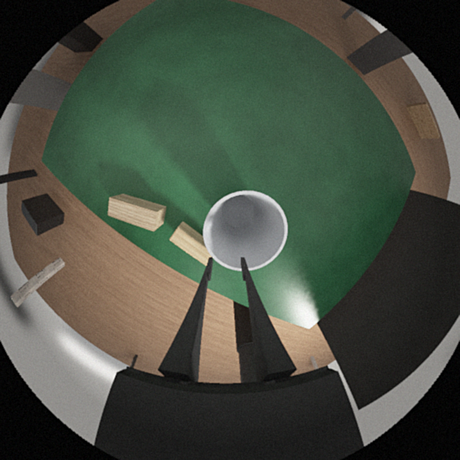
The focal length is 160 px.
The block at <136, 211> right of the gripper? Nope
gripper-frame offset to the spot at <347, 276>? Right by 30.9 cm / down by 13.8 cm / forward by 10.5 cm
Looking at the image, how far left or right of the fingertips is the cup? Right by 2.9 cm
Along the gripper's axis, how far is the block at <136, 211> ahead of the jaws? ~6.4 cm
How far away is the block at <190, 242> from the hand's fingertips? ~9.2 cm
